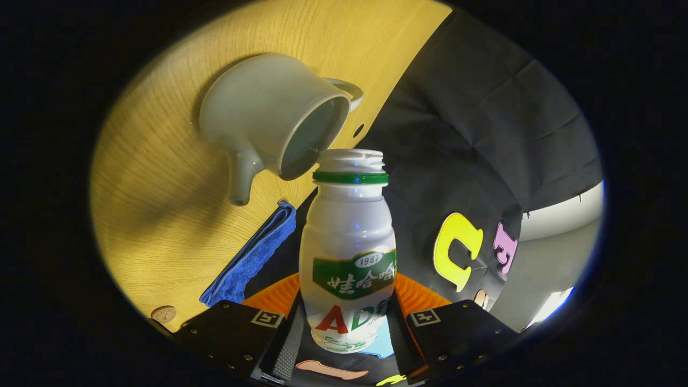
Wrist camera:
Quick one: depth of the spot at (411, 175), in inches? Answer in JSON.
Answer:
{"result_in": 22.0}
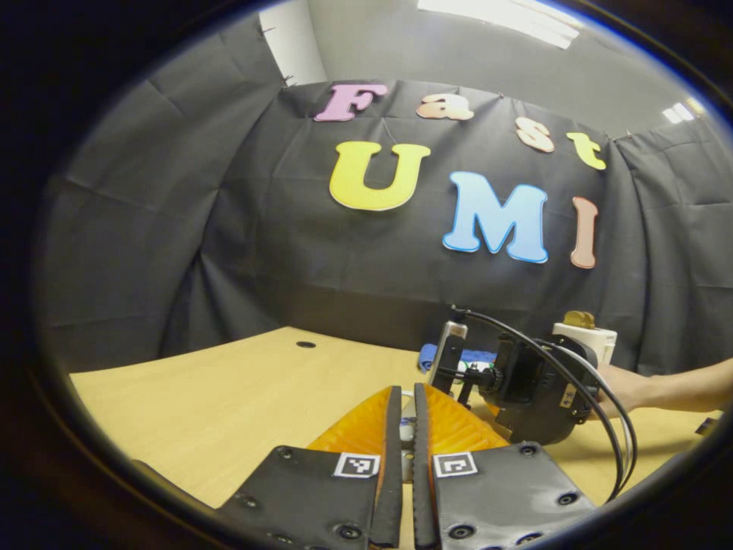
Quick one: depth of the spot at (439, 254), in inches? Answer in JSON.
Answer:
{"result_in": 28.4}
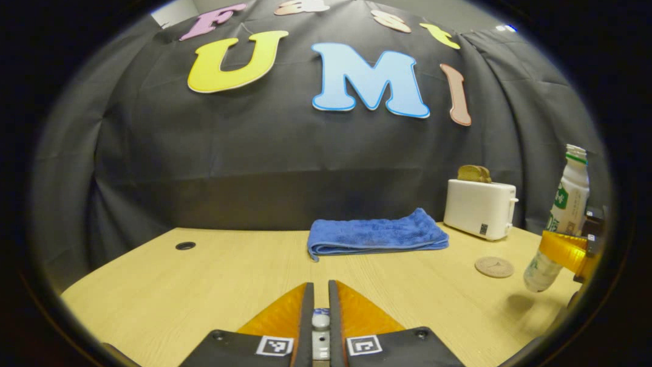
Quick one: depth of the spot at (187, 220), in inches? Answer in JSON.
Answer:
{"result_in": 19.6}
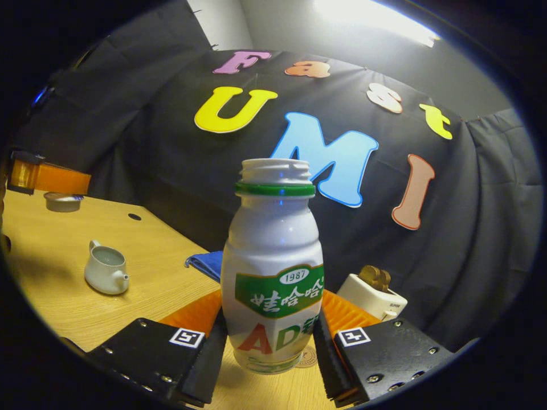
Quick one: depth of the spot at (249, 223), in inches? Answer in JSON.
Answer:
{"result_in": 3.0}
